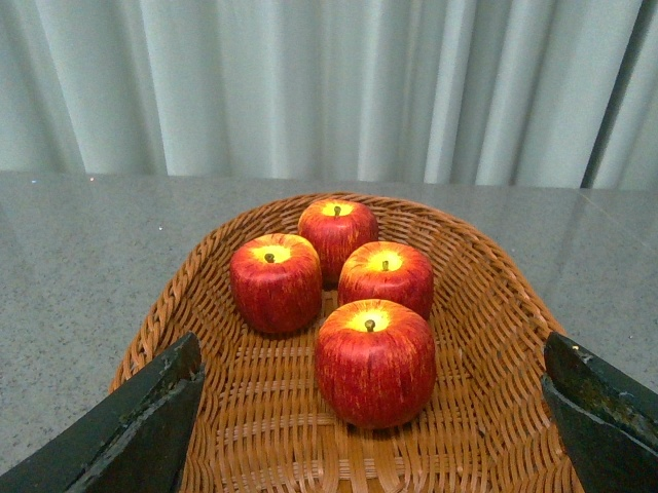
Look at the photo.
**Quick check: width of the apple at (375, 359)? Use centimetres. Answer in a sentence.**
I'd estimate 6.7cm.

